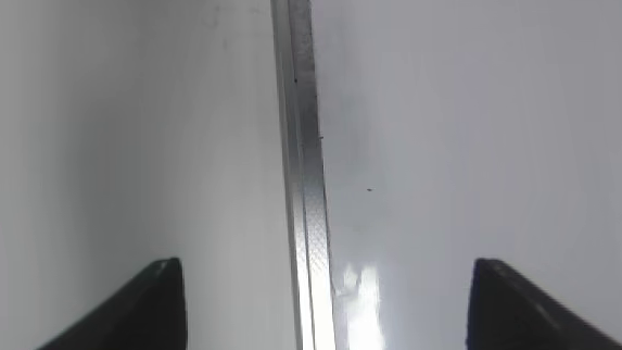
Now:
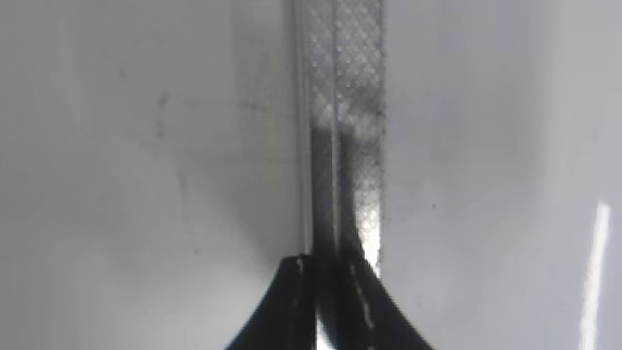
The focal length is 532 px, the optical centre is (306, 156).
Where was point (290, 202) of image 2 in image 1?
[270, 52]
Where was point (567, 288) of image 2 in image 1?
[405, 94]
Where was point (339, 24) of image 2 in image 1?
out of view
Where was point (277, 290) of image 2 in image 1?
on the gripper
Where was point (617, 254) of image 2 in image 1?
[427, 76]
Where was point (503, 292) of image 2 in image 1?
[373, 95]
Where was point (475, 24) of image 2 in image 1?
out of view
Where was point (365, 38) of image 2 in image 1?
out of view
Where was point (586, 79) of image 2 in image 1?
out of view
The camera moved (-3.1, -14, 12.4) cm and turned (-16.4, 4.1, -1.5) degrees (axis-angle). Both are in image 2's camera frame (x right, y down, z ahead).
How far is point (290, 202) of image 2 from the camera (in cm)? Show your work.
Same point in image 1: (270, 52)
Lens distortion: small
Corrected for the turn = (270, 52) rotated by (16.4, -4.1, 1.5) degrees = (231, -124)
Parallax in y = -124 - 202 = -326 px
Pixels from centre = -124 - 156 = -280 px
Depth = (focal length · move down - pixels from centre · move ahead) / parallax = (532 · (-14) - (-280) · 12.4) / (-326) = (-7448 - (-3472)) / (-326) = -3976 / (-326) = 12.2 cm
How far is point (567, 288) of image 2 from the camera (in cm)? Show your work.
Same point in image 1: (405, 94)
Lens distortion: small
Corrected for the turn = (405, 94) rotated by (16.4, -4.1, 1.5) degrees = (376, -66)
Parallax in y = -66 - 288 = -354 px
Pixels from centre = -66 - 156 = -222 px
Depth = (focal length · move down - pixels from centre · move ahead) / parallax = (532 · (-14) - (-222) · 12.4) / (-354) = (-7448 - (-2752.8)) / (-354) = -4695.2 / (-354) = 13.3 cm
